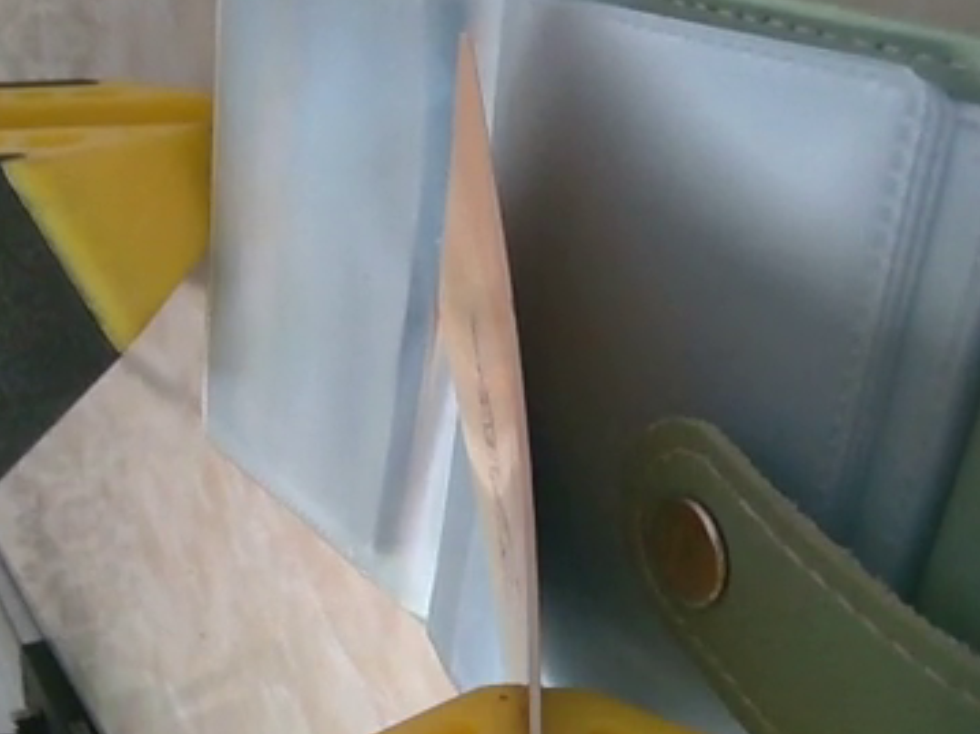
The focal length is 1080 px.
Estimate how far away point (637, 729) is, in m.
0.08
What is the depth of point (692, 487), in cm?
9.4
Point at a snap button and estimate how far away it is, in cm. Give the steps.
Location: (681, 538)
Edge pixels: (667, 499), (704, 608)
Apparent size = sqrt((704 - 667)^2 + (608 - 499)^2) = 115 px
Physical size: about 1.0 cm
Depth = focal length * physical size / apparent size = 1080 * 1.0 / 115 = 9.4 cm
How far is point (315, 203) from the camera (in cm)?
16.1
